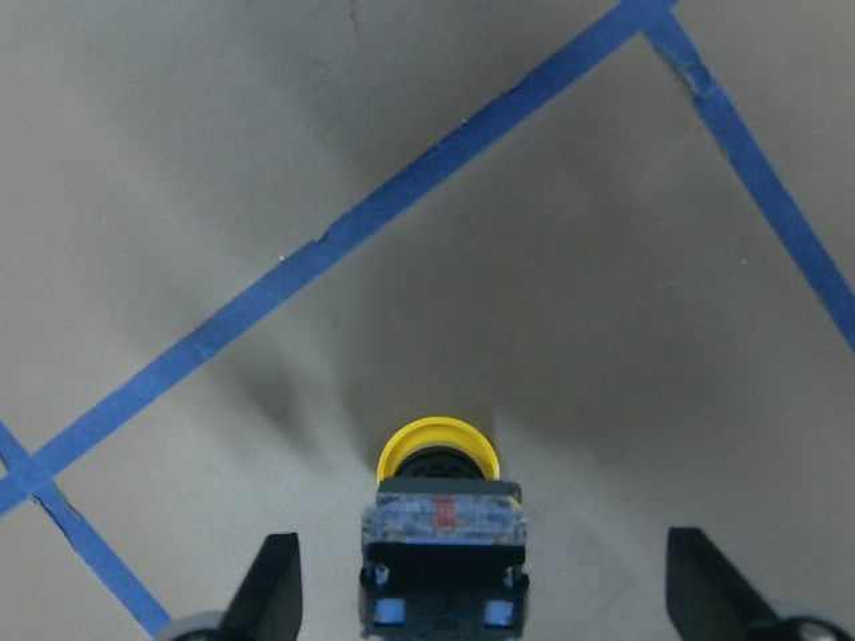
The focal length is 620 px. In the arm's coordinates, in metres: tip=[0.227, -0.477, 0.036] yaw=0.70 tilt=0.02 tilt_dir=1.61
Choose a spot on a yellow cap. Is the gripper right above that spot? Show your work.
Yellow cap: at (434, 430)
Spot straight below the gripper: (479, 545)
Offset right in the picture ≈ -0.010 m
Offset up in the picture ≈ 0.020 m
Picture right, in the arm's axes = (cos(yaw), sin(yaw)) = (cos(0.70), sin(0.70)) = (0.765, 0.644)
Picture up, in the arm's axes = (-sin(yaw), cos(yaw)) = (-0.644, 0.765)
Move = offset right · picture right + offset up · picture up = -0.010 · (0.765, 0.644) + 0.020 · (-0.644, 0.765) = (-0.021, 0.009) m
Target = tip + move = (0.227, -0.477) + (-0.021, 0.009) = (0.206, -0.468) m
Distance to move = √((-0.021)² + 0.009²) = 0.023 m
Lined up (within 0.02 m)? 0.023 ≥ 0.02, so no
